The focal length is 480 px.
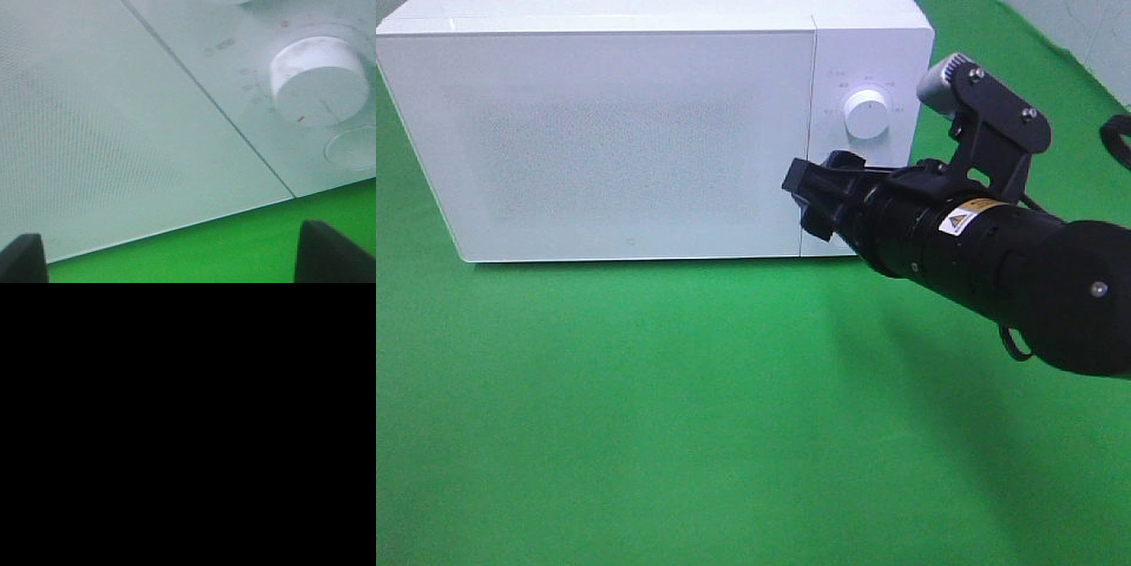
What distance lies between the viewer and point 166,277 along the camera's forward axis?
1.029 feet

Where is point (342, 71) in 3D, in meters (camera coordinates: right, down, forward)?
(0.059, -0.027, 0.189)

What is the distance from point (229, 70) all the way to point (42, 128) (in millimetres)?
103

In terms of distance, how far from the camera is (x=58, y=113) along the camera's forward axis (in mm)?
237

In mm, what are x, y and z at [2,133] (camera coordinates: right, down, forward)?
(-98, -4, 250)

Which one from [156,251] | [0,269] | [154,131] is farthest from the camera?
[156,251]

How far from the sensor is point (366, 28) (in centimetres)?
19.1

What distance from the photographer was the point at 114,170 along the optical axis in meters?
0.271

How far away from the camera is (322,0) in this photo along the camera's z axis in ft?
0.596

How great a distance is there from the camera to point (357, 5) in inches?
7.21

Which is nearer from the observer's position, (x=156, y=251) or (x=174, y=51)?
(x=174, y=51)

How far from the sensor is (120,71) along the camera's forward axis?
21.4 centimetres

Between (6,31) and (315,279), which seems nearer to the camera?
(315,279)

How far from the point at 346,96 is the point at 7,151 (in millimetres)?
176

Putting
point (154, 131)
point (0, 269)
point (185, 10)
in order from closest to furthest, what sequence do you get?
point (0, 269) < point (185, 10) < point (154, 131)

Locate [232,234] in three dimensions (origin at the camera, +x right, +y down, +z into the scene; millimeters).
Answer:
(28, 59, 310)

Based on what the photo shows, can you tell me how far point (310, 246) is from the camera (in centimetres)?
11.6

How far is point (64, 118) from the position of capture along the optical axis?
0.786 ft

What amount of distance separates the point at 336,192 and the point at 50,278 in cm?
22.1

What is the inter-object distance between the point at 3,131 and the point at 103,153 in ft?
0.175

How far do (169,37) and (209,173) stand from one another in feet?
0.312

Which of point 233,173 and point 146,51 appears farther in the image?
point 233,173

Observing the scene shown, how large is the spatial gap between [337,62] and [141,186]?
0.137 meters
